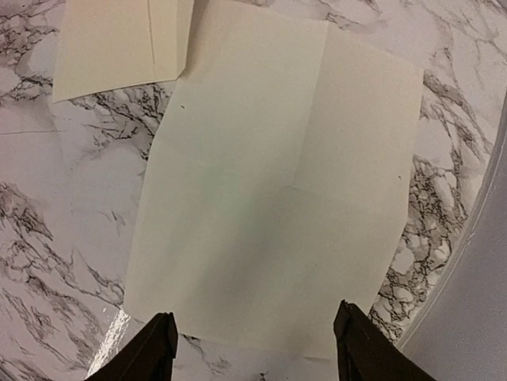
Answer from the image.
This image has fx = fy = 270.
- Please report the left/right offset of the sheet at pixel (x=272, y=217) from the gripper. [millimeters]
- 16 millimeters right.
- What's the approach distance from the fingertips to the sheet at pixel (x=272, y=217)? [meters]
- Approximately 0.096 meters.
